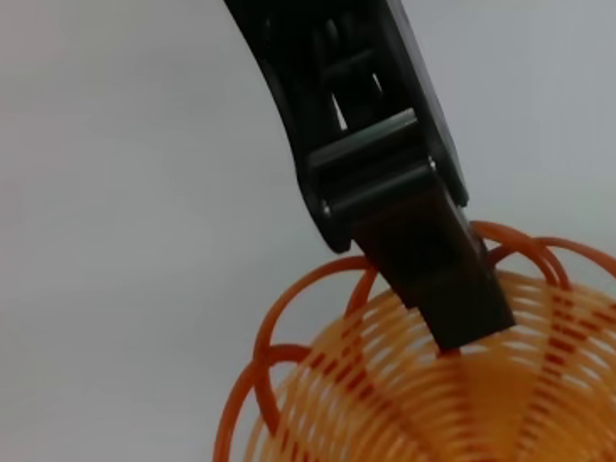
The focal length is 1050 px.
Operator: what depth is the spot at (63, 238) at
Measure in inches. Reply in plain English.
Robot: In camera coordinates, the spot at (63, 238) has a depth of 15.5 in.
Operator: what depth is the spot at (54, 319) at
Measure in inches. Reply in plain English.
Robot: In camera coordinates, the spot at (54, 319) has a depth of 14.9 in.
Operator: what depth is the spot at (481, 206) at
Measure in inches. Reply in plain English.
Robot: In camera coordinates, the spot at (481, 206) has a depth of 16.4 in.
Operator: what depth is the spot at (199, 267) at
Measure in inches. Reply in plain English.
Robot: In camera coordinates, the spot at (199, 267) has a depth of 15.5 in.
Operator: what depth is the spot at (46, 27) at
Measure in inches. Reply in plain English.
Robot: In camera coordinates, the spot at (46, 27) has a depth of 17.4 in.
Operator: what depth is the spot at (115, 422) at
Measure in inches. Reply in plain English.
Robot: In camera coordinates, the spot at (115, 422) has a depth of 14.4 in.
